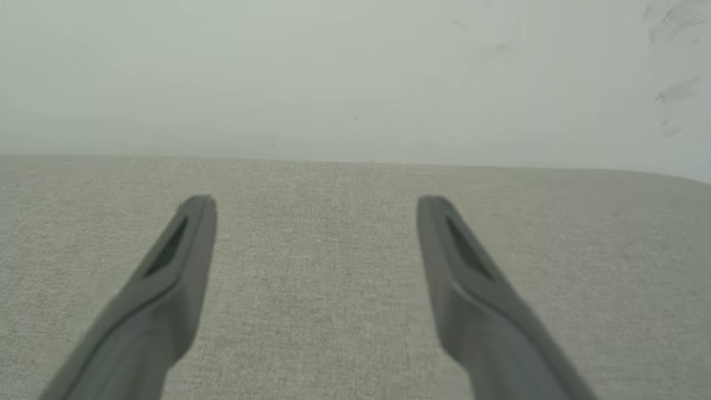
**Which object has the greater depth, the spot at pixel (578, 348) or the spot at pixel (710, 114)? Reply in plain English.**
I'd go with the spot at pixel (710, 114).

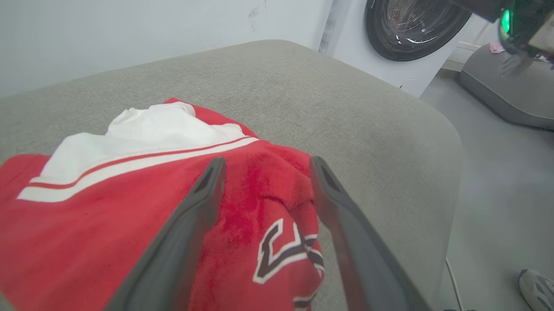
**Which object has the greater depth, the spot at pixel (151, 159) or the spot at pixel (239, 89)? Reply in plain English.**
I'd go with the spot at pixel (239, 89).

